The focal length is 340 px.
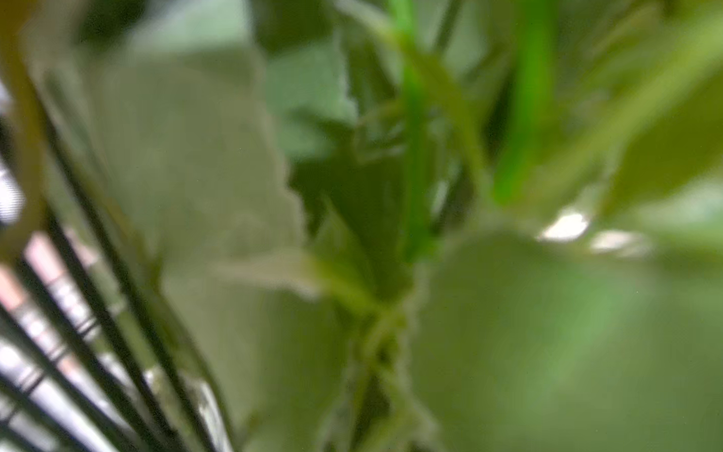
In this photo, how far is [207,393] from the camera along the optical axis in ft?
0.178

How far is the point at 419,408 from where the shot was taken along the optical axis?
51 mm

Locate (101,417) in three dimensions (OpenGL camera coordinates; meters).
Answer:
(-0.042, -0.029, -0.050)

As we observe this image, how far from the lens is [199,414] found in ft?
0.180

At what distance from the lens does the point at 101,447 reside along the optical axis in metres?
0.055

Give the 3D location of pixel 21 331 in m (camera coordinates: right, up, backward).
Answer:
(-0.054, -0.016, -0.046)

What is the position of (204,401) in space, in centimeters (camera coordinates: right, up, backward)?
(-2.7, -2.8, -5.4)

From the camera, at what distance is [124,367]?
48 millimetres

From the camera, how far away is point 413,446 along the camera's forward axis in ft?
0.248

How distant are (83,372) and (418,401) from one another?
0.054 meters

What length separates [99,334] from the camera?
0.162ft

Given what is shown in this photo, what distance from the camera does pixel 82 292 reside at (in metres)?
0.044

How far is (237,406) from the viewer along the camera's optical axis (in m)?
0.055
